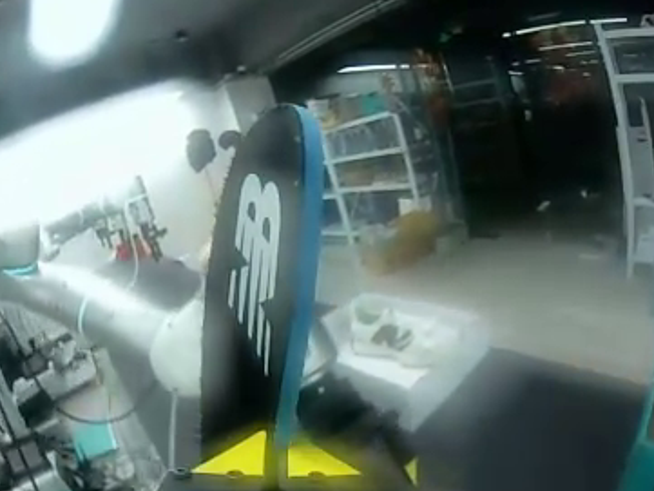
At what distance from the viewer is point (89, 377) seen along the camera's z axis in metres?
2.757

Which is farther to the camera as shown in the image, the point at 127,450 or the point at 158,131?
the point at 158,131

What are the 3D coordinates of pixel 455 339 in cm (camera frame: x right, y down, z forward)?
(26.0, 18.0, 71.8)

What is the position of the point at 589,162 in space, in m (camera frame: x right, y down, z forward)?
(2.639, -0.911, 3.112)

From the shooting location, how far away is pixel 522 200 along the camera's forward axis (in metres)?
3.831

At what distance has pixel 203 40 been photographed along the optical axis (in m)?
4.634

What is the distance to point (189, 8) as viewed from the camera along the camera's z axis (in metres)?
3.561

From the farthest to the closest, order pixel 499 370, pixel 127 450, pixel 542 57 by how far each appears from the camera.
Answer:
pixel 542 57 → pixel 127 450 → pixel 499 370

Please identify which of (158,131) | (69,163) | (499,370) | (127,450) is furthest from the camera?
(158,131)

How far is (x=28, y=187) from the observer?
10.702 feet

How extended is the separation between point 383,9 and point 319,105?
1.389 metres

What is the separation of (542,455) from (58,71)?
17.027ft

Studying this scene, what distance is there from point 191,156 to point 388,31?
2881 mm

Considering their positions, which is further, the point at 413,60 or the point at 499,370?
the point at 413,60

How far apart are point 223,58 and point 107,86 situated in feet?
5.591

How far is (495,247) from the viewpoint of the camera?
3464 millimetres

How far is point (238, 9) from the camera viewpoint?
404.3cm

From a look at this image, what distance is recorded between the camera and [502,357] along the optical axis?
75.0 cm

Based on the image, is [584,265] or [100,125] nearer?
[584,265]

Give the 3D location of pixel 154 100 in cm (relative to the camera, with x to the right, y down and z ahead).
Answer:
(-211.5, -191.7, 429.4)

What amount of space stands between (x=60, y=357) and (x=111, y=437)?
1819 millimetres

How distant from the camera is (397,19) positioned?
3806 mm

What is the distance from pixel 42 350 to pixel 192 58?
4.081 meters
